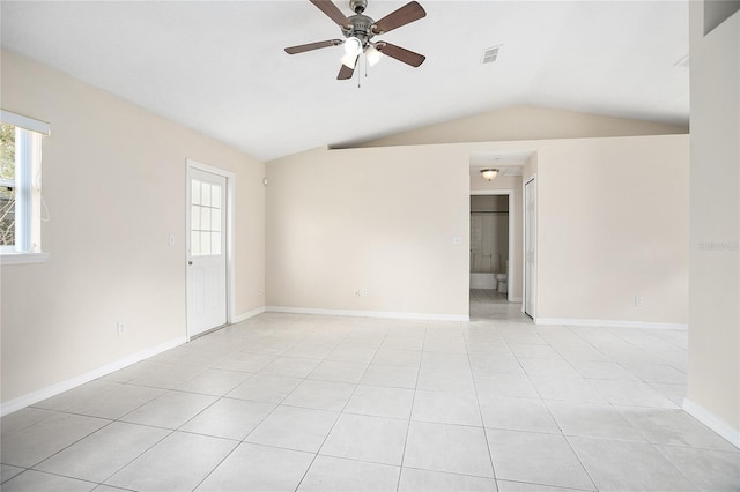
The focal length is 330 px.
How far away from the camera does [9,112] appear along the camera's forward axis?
2.28 metres

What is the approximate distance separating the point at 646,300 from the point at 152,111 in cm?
655

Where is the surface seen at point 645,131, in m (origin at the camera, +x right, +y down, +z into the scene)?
(4.20, -1.75, 5.07)

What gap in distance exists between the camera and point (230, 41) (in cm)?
257

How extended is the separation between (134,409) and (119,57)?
2600mm

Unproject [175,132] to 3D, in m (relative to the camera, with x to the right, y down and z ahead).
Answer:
(-2.17, -1.27, 3.72)

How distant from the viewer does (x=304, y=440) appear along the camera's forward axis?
200 cm

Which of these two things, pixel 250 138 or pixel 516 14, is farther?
pixel 250 138

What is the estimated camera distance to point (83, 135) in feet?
9.14

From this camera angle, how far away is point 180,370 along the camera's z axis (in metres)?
3.10

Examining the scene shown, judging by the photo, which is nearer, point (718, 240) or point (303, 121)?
point (718, 240)

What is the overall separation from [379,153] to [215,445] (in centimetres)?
436

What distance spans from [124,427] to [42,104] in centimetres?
241

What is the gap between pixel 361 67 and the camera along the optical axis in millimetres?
3457

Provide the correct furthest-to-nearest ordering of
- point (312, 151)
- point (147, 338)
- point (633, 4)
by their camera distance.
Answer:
1. point (312, 151)
2. point (147, 338)
3. point (633, 4)

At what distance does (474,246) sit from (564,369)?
5.90m

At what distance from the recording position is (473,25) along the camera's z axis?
299 centimetres

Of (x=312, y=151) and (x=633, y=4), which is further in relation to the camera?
(x=312, y=151)

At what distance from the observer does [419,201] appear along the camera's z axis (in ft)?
16.9

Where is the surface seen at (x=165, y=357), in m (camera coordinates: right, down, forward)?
(-2.10, 1.15, 3.43)

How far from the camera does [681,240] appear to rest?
179 inches

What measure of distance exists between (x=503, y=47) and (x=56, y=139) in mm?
4091

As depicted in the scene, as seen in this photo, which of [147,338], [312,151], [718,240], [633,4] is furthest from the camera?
[312,151]
